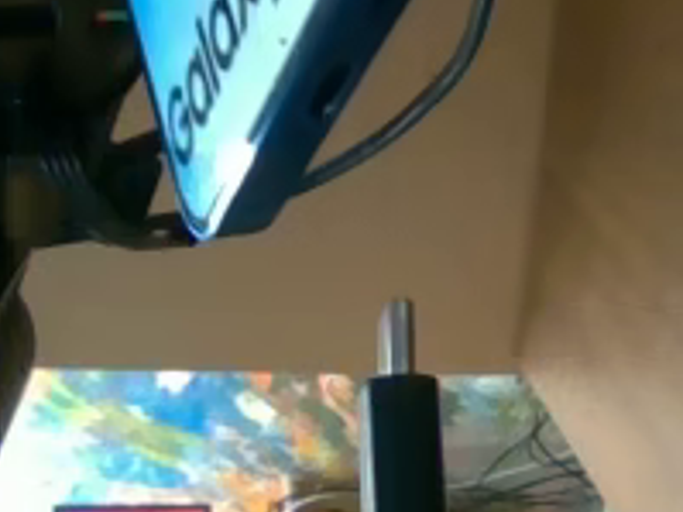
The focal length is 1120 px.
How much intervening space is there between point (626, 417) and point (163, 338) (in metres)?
0.38

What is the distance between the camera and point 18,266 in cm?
27.9

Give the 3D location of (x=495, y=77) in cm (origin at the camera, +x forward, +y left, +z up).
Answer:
(83.0, -11.7, 13.3)

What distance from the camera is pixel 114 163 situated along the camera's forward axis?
245mm

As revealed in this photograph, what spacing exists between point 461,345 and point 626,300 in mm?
240

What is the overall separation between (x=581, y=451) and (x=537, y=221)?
0.625 feet

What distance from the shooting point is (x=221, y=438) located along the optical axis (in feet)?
8.08

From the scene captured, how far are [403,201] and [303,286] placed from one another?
10.3 cm

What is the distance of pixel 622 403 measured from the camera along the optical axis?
0.68 metres

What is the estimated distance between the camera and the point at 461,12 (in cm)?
81.3

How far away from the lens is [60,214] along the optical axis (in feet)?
0.84

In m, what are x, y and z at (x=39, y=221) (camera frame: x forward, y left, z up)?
(0.262, 0.069, 0.008)

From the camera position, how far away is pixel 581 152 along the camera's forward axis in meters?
0.76

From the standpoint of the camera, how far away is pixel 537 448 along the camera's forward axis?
7.563ft

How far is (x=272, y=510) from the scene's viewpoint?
2496 millimetres

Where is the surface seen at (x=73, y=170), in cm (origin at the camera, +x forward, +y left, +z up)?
(24.0, 5.6, 1.8)

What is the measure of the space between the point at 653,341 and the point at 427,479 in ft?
1.86

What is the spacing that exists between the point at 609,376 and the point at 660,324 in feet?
0.29

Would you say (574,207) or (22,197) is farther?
(574,207)
